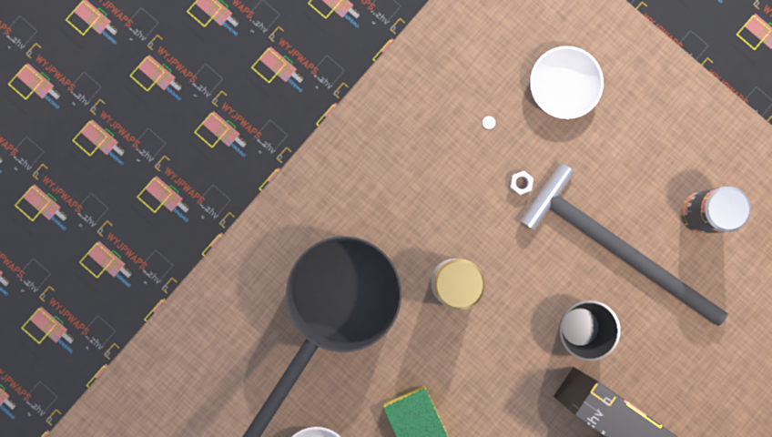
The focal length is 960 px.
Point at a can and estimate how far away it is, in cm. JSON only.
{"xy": [458, 283], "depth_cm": 139.4}
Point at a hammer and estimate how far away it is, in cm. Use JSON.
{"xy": [614, 243], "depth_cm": 148.1}
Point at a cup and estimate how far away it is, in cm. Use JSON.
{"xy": [590, 330], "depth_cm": 149.7}
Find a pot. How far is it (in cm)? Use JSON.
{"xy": [335, 307], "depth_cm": 149.9}
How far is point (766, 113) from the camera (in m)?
2.21
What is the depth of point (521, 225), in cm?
150.7
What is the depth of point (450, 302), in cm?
139.3
